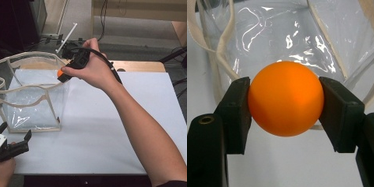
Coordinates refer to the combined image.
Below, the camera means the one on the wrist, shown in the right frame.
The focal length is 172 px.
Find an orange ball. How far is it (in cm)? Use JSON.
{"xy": [285, 98], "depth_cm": 8.7}
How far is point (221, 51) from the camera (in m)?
0.131
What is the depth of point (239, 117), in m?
0.077
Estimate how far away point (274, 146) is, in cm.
31.2
